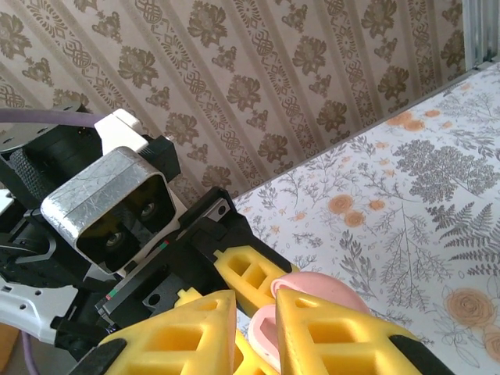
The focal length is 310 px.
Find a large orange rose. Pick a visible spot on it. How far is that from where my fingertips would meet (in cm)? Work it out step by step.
Where the fingertips would meet: at (256, 303), depth ~ 9.3 cm
Large orange rose: at (469, 306), depth ~ 30.3 cm
Forward = object depth - fingertip depth = 30.3 - 9.3 = 21.0 cm
Right of the fingertips ~ 21.8 cm
Down from the fingertips ~ 8.4 cm
Straight-line distance = sqrt(forward**2 + right**2 + down**2) = sqrt(21.0**2 + 21.8**2 + 8.4**2) = 31.4 cm
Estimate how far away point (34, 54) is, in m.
0.490
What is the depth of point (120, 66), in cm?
52.3
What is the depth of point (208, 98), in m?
0.582
